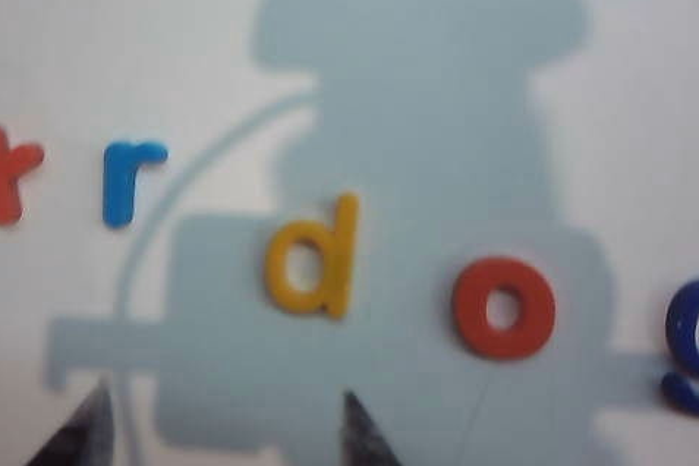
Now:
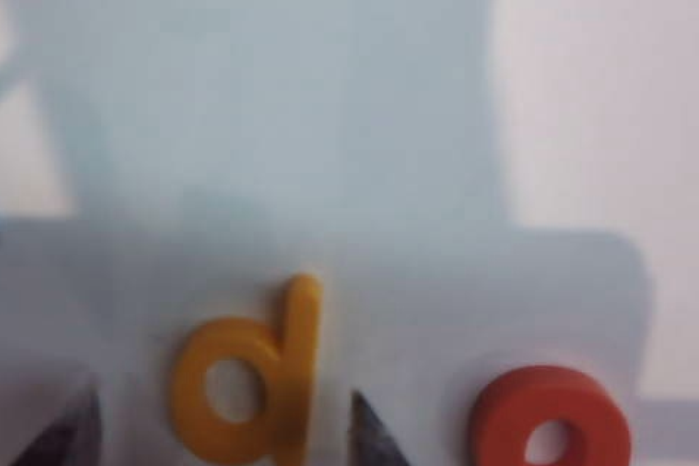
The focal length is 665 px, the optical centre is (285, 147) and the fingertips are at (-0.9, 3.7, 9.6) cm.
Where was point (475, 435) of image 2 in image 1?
[455, 298]
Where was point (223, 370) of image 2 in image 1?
[299, 252]
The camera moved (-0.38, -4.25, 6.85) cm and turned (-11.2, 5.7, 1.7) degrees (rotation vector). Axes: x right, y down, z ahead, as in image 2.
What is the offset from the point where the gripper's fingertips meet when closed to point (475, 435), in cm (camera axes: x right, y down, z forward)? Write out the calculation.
Same point in image 1: (455, 298)
Lens distortion: small
Without the rotation = (455, 298) rotated by (11.2, -5.7, -1.7) degrees = (385, 160)
Disparity in y = 160 - 435 = -275 px
Pixels from centre = 160 - 147 = 13 px
Depth = (focal length * move down - pixels from centre * move ahead) / disparity = (665 * (-4.25) - 13 * 6.85) / (-275) = (-2826.25 - 89.05) / (-275) = -2915.3 / (-275) = 10.6 cm
Right of the camera = (x - centre x) * depth / focal length = (475 - 285) * 10.6 / 665 = 3.0 cm
Down from the camera = (y - centre y) * depth / focal length = (435 - 147) * 10.6 / 665 = 4.6 cm
From the fingertips = (right, down, depth) - fingertips = (3.0, 4.6, 10.6) - (-0.9, 3.7, 9.6) = (3.9, 0.9, 1.0) cm
Would closing now pinch that exact spot? maybe
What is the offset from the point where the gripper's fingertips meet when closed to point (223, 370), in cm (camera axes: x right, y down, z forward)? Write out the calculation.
Same point in image 1: (299, 252)
Lens distortion: small
Without the rotation = (299, 252) rotated by (11.2, -5.7, -1.7) degrees = (234, 122)
Disparity in y = 122 - 370 = -248 px
Pixels from centre = 122 - 147 = -25 px
Depth = (focal length * move down - pixels from centre * move ahead) / disparity = (665 * (-4.25) - (-25) * 6.85) / (-248) = (-2826.25 - (-171.25)) / (-248) = -2655 / (-248) = 10.7 cm
Right of the camera = (x - centre x) * depth / focal length = (223 - 285) * 10.7 / 665 = -1.0 cm
Down from the camera = (y - centre y) * depth / focal length = (370 - 147) * 10.7 / 665 = 3.6 cm
From the fingertips = (right, down, depth) - fingertips = (-1.0, 3.6, 10.7) - (-0.9, 3.7, 9.6) = (-0.1, -0.1, 1.1) cm
Would closing now pinch that exact spot? maybe
